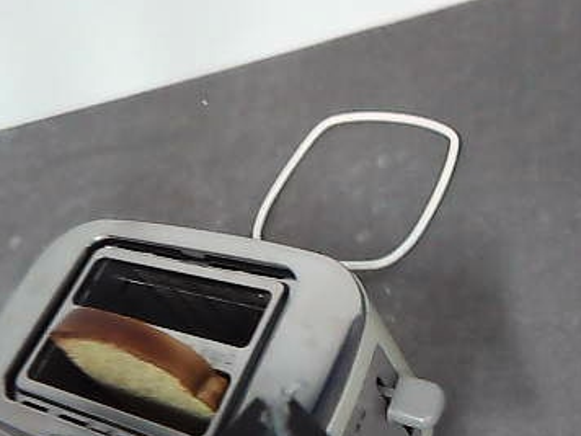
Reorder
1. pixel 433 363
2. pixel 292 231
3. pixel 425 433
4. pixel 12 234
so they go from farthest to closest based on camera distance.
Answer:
1. pixel 12 234
2. pixel 292 231
3. pixel 433 363
4. pixel 425 433

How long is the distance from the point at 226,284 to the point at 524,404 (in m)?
0.229

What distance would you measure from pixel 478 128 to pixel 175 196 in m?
0.309

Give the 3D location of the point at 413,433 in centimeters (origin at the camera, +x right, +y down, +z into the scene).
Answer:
(7.7, 13.5, 45.4)

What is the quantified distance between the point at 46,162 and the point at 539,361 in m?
0.624

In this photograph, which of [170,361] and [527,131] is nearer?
[170,361]

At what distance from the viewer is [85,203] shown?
815mm

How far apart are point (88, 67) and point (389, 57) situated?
0.361m

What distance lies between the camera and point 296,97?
31.07 inches

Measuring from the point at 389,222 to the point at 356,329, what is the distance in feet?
0.888

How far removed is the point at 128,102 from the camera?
2.963 feet

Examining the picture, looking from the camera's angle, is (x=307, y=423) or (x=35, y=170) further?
(x=35, y=170)

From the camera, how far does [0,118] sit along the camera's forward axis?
0.967m

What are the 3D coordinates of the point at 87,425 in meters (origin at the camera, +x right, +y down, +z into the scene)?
(-0.113, 0.116, 0.403)

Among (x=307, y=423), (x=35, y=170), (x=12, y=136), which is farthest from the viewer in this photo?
(x=12, y=136)

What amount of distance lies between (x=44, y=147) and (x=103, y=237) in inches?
18.53

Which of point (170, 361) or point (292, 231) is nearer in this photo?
point (170, 361)

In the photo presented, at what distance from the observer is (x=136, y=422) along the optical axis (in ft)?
1.267

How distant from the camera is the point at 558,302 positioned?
535 millimetres

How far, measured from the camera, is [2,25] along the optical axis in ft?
2.783

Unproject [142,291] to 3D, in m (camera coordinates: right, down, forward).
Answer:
(-0.101, 0.050, 0.500)

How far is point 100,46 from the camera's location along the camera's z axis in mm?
861

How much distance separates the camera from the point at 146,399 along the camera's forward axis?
1.386 ft
